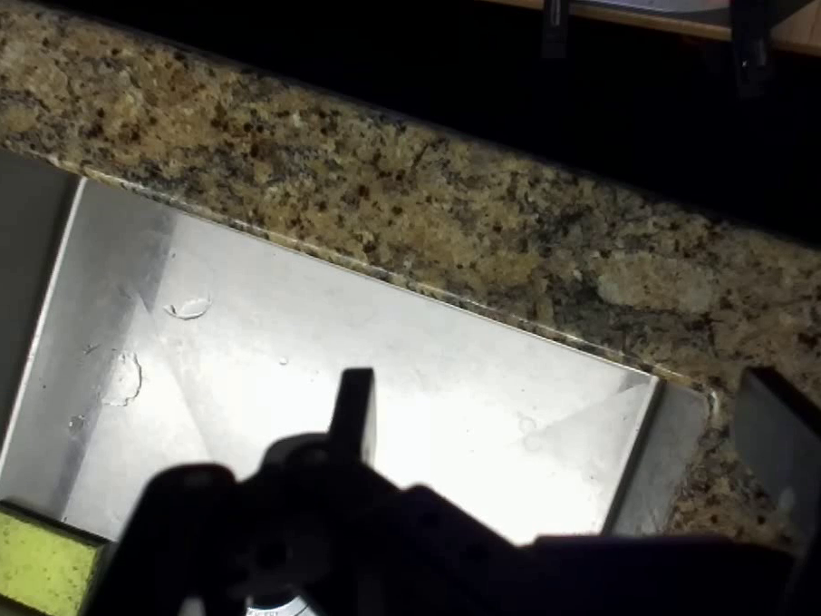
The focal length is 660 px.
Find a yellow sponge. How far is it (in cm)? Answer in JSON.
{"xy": [33, 559], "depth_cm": 59.3}
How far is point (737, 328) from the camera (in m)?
0.356
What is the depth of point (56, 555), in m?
0.590
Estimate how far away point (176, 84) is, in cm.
40.0
